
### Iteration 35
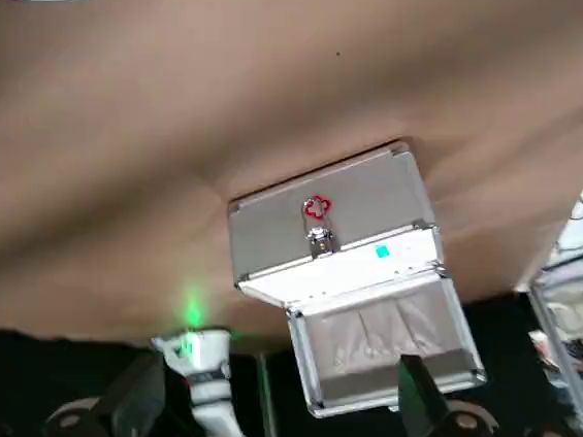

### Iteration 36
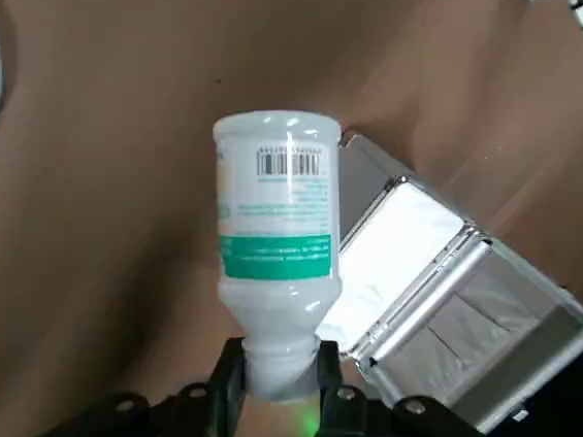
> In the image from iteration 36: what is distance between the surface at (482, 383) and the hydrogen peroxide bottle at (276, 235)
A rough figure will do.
445 mm
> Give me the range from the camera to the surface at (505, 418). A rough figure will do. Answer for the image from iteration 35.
1328 mm
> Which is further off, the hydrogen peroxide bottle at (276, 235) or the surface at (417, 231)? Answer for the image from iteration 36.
the surface at (417, 231)
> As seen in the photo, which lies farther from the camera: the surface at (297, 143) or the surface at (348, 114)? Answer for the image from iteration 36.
the surface at (348, 114)
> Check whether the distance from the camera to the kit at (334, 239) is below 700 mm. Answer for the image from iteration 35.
yes
